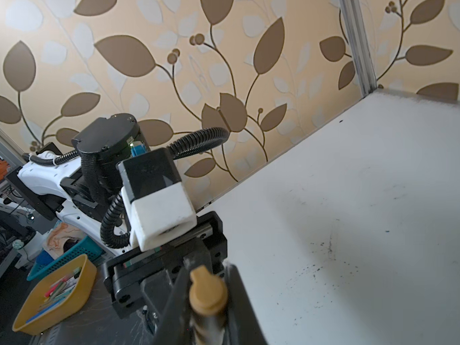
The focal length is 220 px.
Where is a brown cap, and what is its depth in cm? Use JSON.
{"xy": [209, 292], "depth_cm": 7.0}
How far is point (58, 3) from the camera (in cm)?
54.2
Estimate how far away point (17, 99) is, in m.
0.60
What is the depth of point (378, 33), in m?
0.65
